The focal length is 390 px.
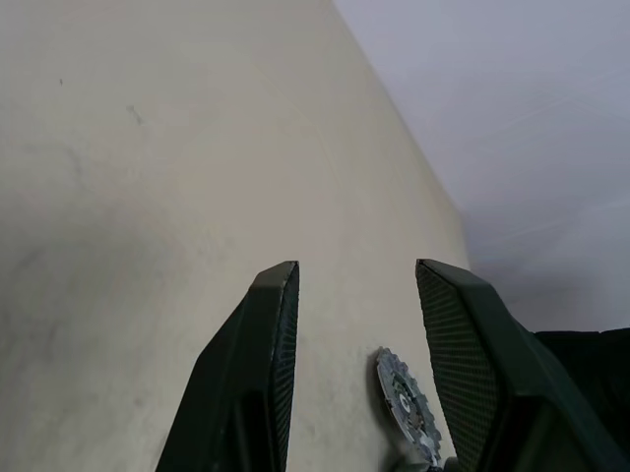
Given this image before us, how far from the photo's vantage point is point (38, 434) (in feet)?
0.372

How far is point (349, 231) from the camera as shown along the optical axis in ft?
1.178

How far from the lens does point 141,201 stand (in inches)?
6.87

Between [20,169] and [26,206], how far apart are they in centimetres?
1.4

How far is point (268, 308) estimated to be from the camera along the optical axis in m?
0.075

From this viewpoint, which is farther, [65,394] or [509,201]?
[509,201]

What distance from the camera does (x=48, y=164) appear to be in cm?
14.5

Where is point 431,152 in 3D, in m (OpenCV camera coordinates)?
(0.243, -0.179, 0.810)

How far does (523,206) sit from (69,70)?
93.1cm

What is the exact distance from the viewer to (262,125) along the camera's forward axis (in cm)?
29.5

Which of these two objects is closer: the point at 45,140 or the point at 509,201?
the point at 45,140

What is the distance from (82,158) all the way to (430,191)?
690 millimetres

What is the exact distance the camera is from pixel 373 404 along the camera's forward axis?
0.288m

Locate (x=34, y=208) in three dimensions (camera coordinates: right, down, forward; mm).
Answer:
(-99, -10, 135)

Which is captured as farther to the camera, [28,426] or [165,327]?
[165,327]

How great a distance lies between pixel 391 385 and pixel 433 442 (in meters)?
0.060

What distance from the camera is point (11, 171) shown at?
133 millimetres

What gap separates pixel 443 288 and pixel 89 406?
0.120 m

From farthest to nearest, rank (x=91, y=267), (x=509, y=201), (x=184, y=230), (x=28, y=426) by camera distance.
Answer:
(x=509, y=201), (x=184, y=230), (x=91, y=267), (x=28, y=426)

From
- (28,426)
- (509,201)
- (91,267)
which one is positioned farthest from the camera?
(509,201)

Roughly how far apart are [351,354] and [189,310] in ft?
0.493

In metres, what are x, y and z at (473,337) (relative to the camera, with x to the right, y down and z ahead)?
(0.028, 0.018, 0.069)

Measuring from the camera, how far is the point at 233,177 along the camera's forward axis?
240 millimetres
